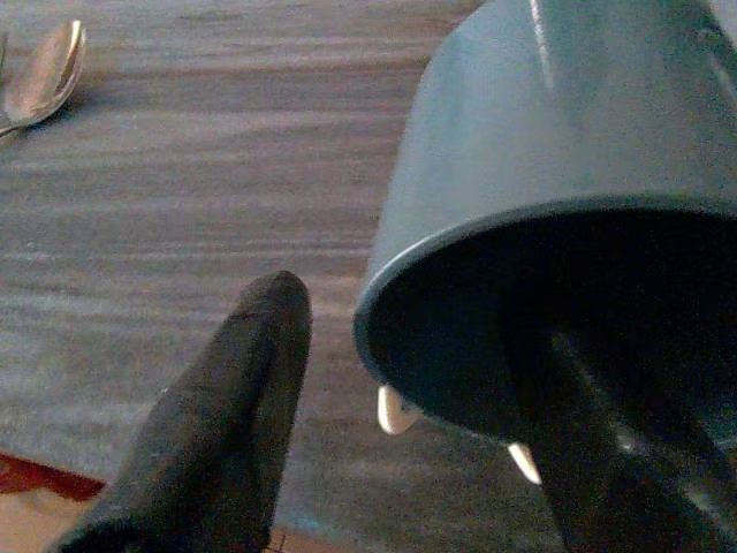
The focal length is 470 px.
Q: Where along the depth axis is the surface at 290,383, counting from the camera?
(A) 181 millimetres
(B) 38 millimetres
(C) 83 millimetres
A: C
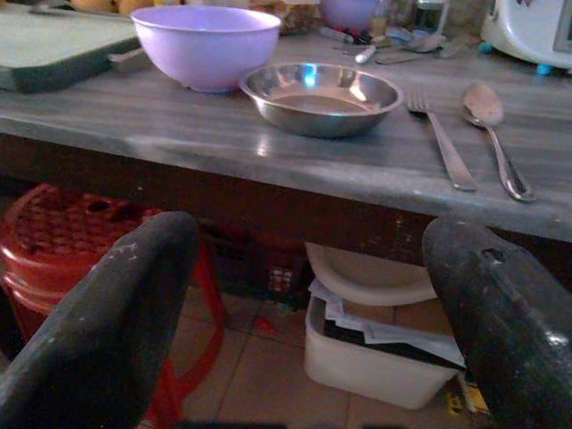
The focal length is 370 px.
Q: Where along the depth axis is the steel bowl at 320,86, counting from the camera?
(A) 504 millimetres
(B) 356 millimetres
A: B
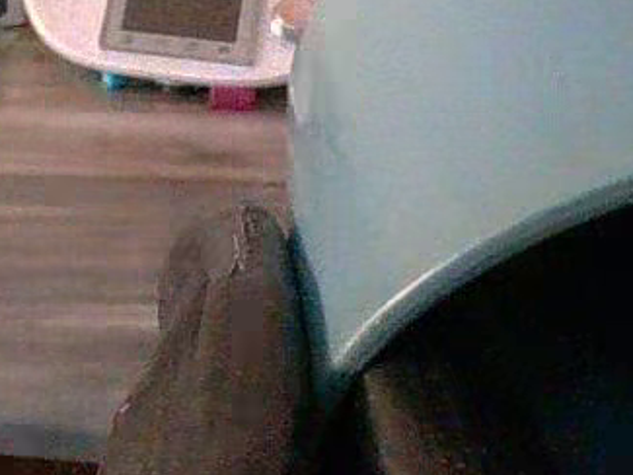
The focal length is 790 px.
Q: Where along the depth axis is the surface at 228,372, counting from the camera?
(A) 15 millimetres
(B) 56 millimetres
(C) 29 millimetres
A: B
